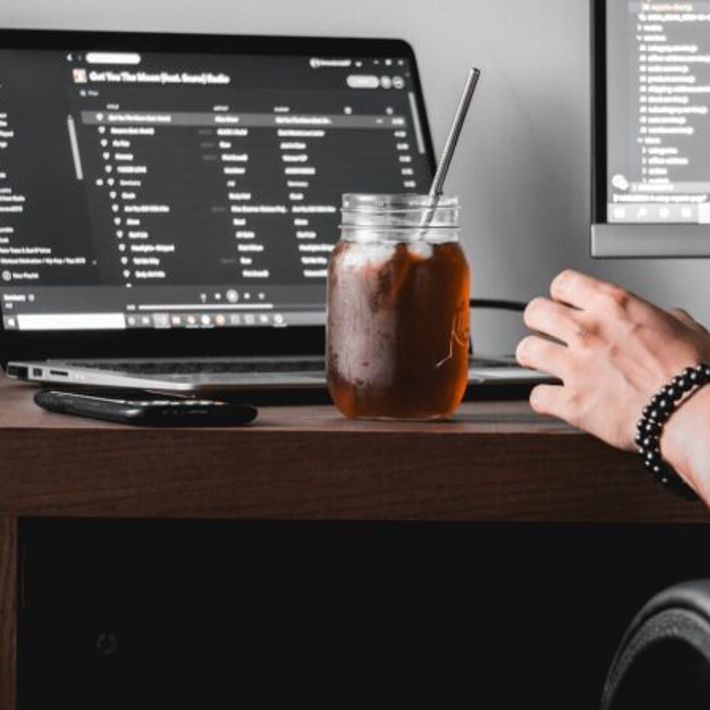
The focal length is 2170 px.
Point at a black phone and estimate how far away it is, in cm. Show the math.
Pixel: (145, 408)
Edge pixels: (34, 398), (255, 416)
Apparent size = √((255 - 34)² + (416 - 398)²) = 222 px
Real size ≈ 12.7 cm
Depth = focal length · real size / apparent size = 2170 · 12.7 / 222 = 124.1 cm
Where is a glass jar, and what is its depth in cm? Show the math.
Pixel: (398, 309)
Edge pixels: (396, 417), (400, 195)
Apparent size = √((400 - 396)² + (417 - 195)²) = 222 px
Real size ≈ 13.3 cm
Depth = focal length · real size / apparent size = 2170 · 13.3 / 222 = 130.0 cm
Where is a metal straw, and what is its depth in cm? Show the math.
Pixel: (450, 148)
Edge pixels: (423, 227), (476, 68)
Apparent size = √((476 - 423)² + (227 - 68)²) = 168 px
Real size ≈ 10.3 cm
Depth = focal length · real size / apparent size = 2170 · 10.3 / 168 = 133.0 cm
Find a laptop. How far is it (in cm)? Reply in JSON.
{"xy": [181, 200], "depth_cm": 154.6}
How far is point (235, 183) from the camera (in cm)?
155.8
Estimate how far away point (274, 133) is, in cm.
157.0
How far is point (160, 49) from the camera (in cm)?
156.6
